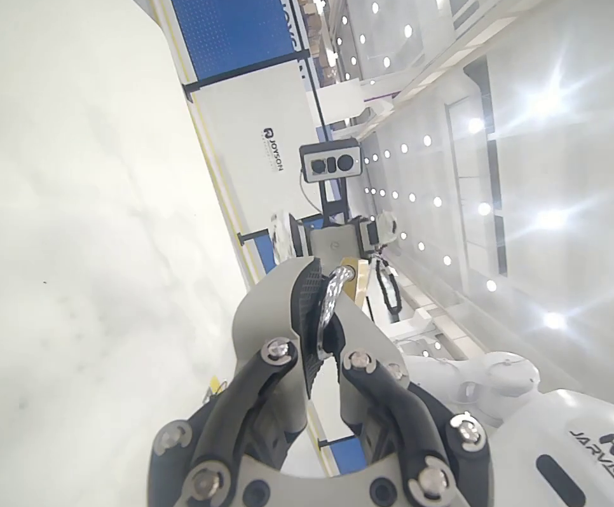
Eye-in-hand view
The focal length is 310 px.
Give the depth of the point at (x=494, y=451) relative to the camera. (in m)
0.38 m
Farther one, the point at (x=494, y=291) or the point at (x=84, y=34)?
the point at (x=494, y=291)
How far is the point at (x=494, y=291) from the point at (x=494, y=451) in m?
5.69 m
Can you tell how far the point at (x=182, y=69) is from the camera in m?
2.89 m
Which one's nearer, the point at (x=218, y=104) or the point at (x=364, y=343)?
the point at (x=364, y=343)
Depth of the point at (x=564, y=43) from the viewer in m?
3.19 m
